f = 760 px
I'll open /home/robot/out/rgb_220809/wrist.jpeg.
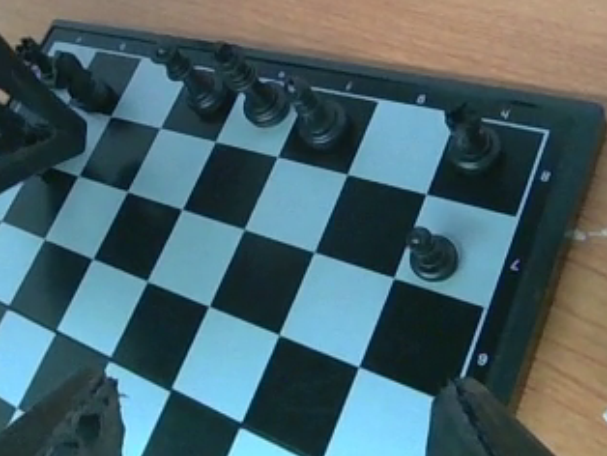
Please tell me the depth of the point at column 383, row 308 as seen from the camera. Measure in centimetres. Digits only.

26

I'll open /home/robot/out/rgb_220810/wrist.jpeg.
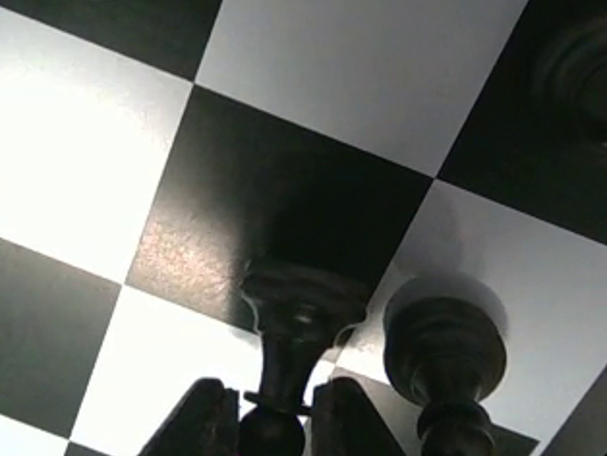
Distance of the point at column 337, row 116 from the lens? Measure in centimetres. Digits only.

9

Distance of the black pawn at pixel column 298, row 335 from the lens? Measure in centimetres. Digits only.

9

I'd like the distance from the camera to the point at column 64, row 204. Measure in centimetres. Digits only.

10

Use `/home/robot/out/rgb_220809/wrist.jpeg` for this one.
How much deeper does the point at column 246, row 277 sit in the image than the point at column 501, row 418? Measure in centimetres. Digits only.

20

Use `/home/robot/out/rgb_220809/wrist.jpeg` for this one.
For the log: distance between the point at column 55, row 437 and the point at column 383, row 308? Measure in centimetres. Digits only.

19

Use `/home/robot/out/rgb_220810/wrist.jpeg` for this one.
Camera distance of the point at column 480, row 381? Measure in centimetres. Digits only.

10

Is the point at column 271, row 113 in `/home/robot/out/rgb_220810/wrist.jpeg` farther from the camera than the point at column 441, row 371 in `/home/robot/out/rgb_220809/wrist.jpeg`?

no

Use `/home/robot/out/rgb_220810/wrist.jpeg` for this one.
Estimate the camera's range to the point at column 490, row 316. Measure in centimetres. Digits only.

10

